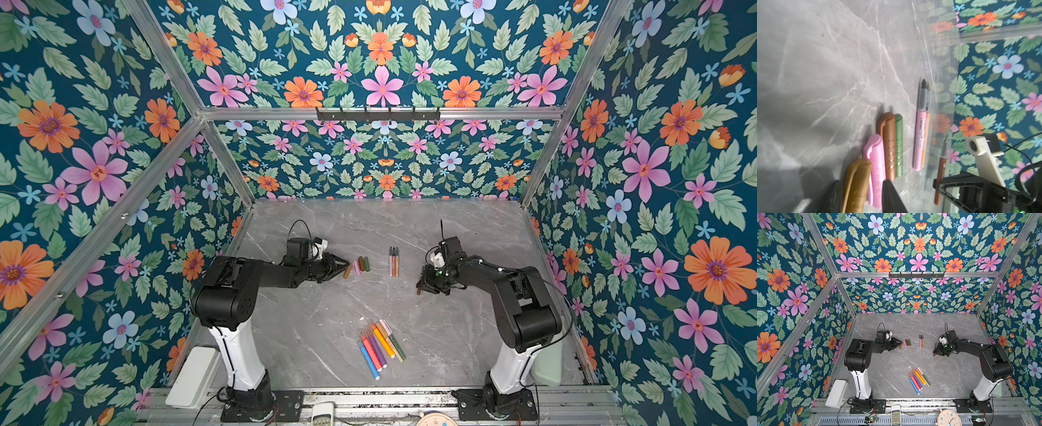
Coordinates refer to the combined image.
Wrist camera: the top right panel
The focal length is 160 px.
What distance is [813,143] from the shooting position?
0.074 meters

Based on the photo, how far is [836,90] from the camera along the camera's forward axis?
86 mm

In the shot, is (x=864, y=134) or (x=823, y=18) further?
(x=864, y=134)

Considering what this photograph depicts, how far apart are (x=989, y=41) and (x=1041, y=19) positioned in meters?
0.146

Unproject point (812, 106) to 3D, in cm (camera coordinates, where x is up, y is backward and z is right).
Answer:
(0.0, -7.1, -4.4)

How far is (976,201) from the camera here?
12.63 inches

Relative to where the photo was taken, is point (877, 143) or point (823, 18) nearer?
point (823, 18)

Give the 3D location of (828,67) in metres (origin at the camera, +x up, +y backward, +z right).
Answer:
(0.020, -0.078, -0.039)

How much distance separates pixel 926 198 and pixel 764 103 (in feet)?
1.197

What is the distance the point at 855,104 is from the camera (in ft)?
0.342

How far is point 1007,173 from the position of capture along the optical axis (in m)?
0.737

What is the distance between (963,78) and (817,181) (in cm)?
79.3

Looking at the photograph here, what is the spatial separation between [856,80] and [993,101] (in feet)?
2.498

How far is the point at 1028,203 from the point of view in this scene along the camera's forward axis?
0.333 m

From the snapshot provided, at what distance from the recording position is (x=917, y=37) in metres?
0.215

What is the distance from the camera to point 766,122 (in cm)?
5.2

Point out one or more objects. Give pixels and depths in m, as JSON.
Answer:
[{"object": "tan cap", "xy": [856, 200], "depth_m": 0.095}]
